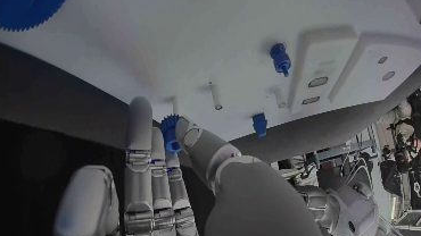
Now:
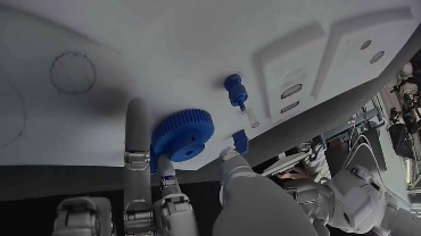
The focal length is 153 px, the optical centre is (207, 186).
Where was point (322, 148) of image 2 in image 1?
[315, 168]
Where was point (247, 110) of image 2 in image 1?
[276, 90]
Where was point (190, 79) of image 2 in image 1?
[248, 31]
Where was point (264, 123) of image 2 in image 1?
[282, 113]
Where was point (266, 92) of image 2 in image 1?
[300, 74]
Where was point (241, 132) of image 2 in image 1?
[261, 115]
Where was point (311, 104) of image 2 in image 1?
[325, 108]
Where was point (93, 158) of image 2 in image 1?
[118, 85]
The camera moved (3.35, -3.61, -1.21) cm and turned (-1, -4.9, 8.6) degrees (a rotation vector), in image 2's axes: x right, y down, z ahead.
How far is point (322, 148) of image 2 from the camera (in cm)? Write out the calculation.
Match in image 1: (315, 168)
Lens distortion: too large to triangulate
Estimated depth ≈ 105.2 cm
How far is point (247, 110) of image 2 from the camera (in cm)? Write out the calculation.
Match in image 1: (276, 90)
Lens distortion: too large to triangulate
Estimated depth ≈ 15.6 cm
